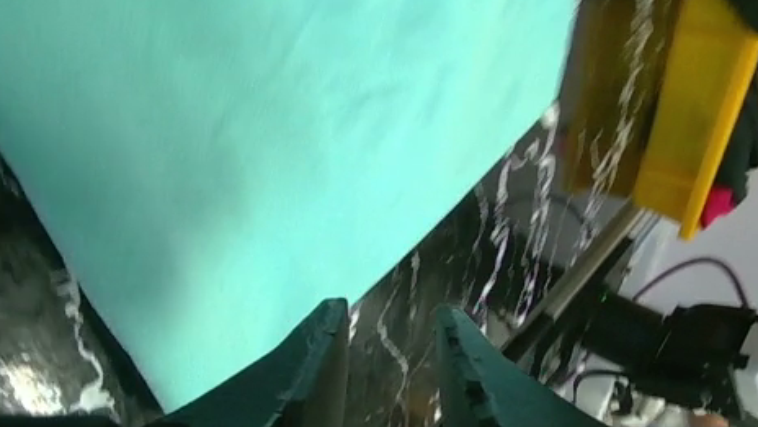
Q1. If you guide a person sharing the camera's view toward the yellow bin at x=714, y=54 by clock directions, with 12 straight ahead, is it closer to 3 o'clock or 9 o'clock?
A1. 3 o'clock

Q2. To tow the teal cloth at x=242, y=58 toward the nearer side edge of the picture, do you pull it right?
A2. No

